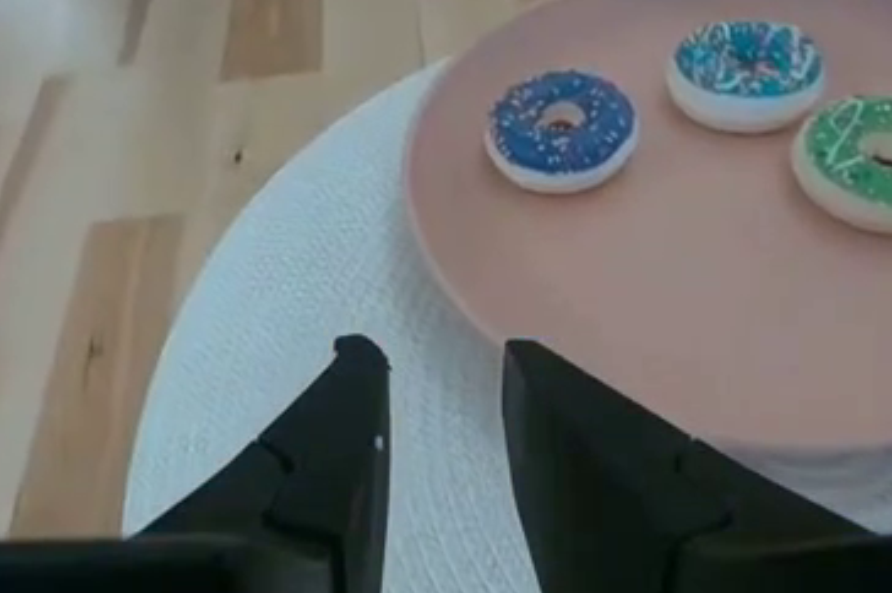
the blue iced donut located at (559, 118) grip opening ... 1.8 inches
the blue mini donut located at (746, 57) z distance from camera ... 10.4 inches
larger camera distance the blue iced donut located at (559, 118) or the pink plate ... The blue iced donut
